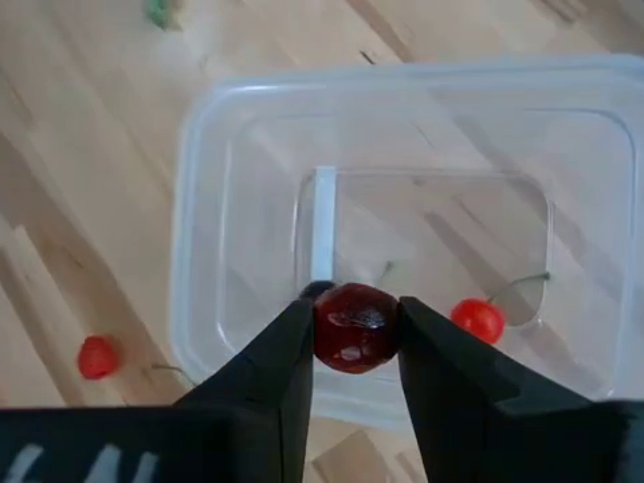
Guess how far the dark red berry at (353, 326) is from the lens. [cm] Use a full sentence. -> Looking through the camera, the dark red berry at (353, 326) is about 9.8cm away.
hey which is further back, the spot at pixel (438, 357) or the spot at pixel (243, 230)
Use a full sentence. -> Of the spot at pixel (438, 357) and the spot at pixel (243, 230), the one with the larger depth is the spot at pixel (243, 230).
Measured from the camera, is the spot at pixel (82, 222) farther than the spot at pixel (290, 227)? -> Yes.
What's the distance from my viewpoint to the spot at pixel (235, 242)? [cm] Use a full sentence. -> The z-distance from the camera to the spot at pixel (235, 242) is 26.0cm.
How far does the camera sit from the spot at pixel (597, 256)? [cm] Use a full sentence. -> From the viewpoint of this photo, the spot at pixel (597, 256) is 20.4cm away.
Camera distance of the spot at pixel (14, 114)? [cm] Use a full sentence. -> Along the camera's viewing axis, the spot at pixel (14, 114) is 31.7cm out.
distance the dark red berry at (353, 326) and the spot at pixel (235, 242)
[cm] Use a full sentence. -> As the crow flies, the dark red berry at (353, 326) to the spot at pixel (235, 242) is 17.3cm.
